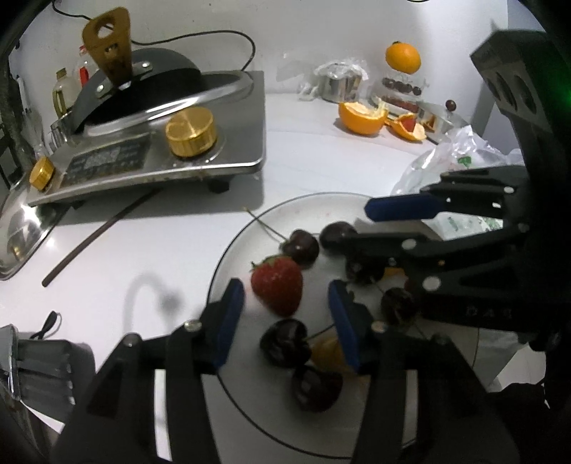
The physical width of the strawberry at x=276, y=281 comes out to 3.3cm.
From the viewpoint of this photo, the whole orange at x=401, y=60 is 35.2cm away.
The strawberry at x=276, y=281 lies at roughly 12.2cm from the camera.
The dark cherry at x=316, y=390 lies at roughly 8.6cm from the camera.
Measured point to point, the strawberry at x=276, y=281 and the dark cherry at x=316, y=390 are 6.5cm apart.
